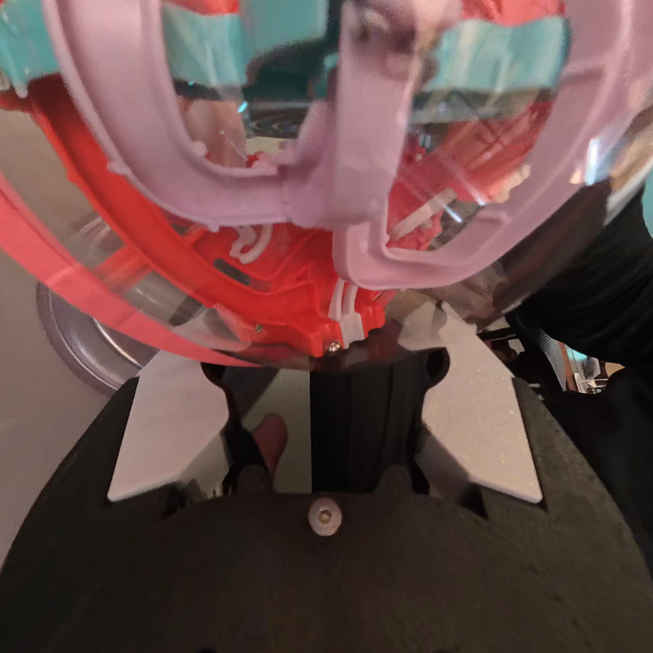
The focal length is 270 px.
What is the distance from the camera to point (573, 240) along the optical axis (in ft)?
0.224

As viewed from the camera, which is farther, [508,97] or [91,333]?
[91,333]

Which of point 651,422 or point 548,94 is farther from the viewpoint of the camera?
point 651,422

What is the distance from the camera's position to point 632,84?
3.3 cm

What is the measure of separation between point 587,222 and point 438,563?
78 mm

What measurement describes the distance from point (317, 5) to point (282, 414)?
165mm

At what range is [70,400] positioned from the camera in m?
0.106

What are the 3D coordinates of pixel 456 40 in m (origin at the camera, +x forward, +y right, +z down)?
(0.025, 0.012, -0.026)

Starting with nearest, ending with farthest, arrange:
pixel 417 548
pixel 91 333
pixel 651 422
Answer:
pixel 417 548 → pixel 91 333 → pixel 651 422

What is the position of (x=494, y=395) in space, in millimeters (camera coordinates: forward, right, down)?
(78, 48, 20)

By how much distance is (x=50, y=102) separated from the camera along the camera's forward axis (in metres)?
0.030

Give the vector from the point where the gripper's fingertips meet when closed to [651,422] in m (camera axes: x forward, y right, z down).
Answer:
(0.090, 0.287, 0.101)

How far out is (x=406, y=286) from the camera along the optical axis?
0.218ft

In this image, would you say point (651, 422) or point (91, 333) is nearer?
point (91, 333)

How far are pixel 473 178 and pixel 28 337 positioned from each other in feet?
0.490

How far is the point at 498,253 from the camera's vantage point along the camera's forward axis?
6.8 cm

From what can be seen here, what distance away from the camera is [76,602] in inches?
1.68

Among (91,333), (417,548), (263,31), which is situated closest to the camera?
(263,31)

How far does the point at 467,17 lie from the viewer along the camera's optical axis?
1.05 inches

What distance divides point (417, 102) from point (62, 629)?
0.266 ft

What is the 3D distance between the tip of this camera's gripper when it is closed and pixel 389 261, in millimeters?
95

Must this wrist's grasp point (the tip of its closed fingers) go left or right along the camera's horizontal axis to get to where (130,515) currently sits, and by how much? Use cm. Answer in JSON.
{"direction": "left", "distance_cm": 3.8}

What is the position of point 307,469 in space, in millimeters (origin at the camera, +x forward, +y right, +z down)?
(166, -11, 87)

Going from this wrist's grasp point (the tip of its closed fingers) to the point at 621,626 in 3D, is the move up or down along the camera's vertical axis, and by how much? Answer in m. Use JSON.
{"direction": "down", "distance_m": 0.060}

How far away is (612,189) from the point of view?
0.189 ft

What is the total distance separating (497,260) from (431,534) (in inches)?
2.45
